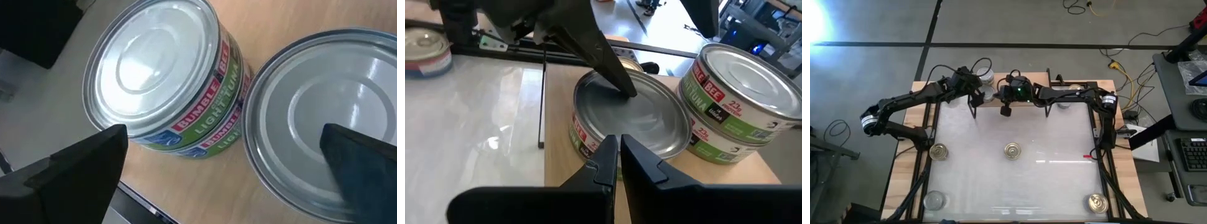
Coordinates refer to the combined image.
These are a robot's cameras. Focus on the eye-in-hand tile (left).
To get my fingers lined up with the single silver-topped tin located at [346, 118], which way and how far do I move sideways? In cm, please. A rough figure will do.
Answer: 5 centimeters right, more or less.
